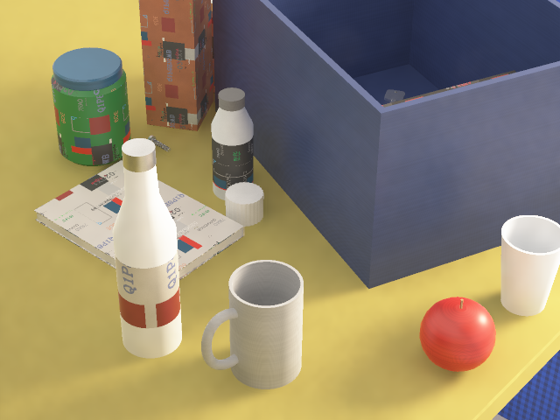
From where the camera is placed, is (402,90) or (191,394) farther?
(402,90)

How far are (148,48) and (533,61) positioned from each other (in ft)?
1.522

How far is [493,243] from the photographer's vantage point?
1.324 metres

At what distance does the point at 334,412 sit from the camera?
112.3 centimetres

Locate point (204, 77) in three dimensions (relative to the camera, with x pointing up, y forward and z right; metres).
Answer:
(0.168, 1.510, -0.096)

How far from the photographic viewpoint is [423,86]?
160.6 centimetres

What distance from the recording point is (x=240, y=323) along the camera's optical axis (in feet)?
3.638

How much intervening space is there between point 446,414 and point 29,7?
988 mm

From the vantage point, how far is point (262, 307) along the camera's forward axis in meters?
1.086

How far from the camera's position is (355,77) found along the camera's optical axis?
1623mm

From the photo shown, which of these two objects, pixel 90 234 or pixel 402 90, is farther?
pixel 402 90

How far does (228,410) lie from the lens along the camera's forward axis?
3.687 ft

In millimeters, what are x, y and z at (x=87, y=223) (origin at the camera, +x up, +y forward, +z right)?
(-15, 1334, -217)

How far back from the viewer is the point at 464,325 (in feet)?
3.704

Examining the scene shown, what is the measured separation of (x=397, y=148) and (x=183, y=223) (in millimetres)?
287

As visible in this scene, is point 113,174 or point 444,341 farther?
point 113,174

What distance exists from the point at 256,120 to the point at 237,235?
0.556 ft

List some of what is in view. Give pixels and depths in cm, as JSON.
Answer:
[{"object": "bottle", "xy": [232, 143], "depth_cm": 134.6}, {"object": "cap", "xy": [244, 203], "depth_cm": 133.9}]
